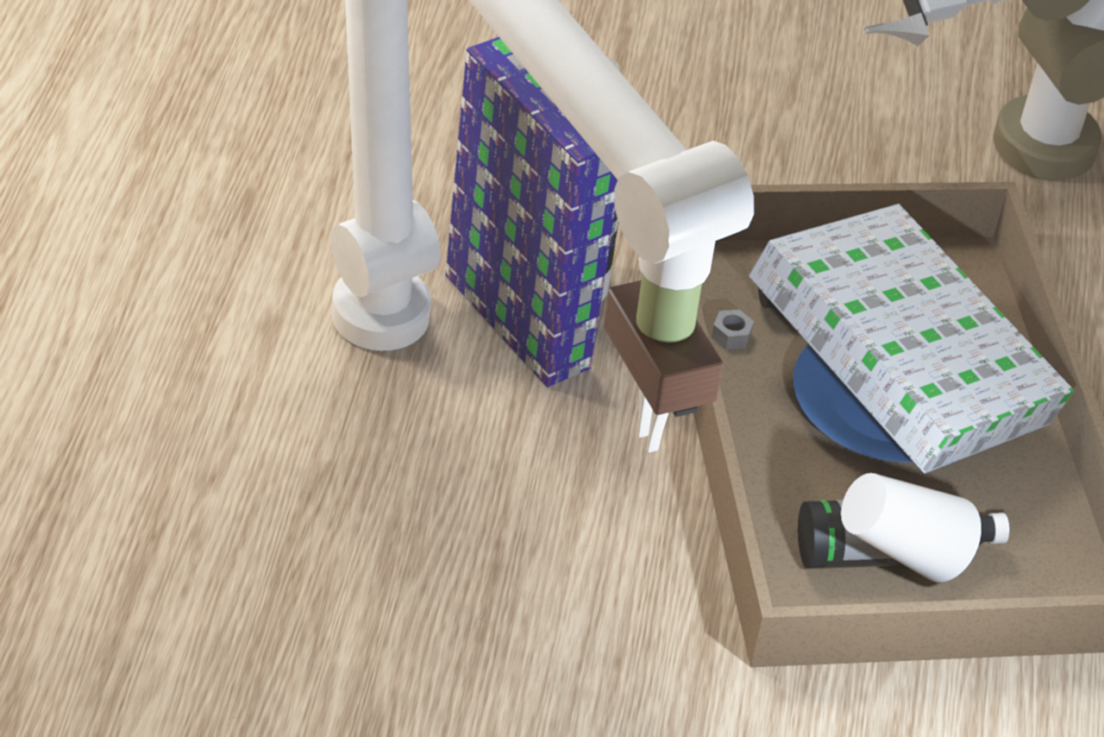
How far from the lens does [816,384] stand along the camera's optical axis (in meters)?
2.699

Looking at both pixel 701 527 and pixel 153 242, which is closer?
pixel 701 527

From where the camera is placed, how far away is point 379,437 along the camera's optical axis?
260.5 cm

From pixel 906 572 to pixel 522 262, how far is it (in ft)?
1.627

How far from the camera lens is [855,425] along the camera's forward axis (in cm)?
267.2

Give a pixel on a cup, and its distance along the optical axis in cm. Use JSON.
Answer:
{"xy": [913, 525], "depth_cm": 240.0}

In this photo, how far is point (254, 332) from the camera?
8.831 ft

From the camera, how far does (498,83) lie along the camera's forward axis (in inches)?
99.57

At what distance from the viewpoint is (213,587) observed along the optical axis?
8.035ft

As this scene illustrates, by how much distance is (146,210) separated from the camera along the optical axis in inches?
110.50

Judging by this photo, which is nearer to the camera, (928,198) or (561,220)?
(561,220)

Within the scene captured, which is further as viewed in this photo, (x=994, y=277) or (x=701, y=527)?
(x=994, y=277)

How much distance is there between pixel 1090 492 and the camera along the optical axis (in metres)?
2.627

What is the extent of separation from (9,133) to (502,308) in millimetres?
614

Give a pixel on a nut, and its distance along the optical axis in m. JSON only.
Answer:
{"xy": [735, 323], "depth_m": 2.756}

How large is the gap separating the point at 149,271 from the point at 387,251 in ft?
0.957

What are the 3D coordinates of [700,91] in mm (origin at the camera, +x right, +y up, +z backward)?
(176, 327, -3044)

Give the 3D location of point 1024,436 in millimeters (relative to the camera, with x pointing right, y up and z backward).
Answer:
(493, -71, -2691)

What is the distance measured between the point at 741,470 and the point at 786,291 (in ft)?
0.615
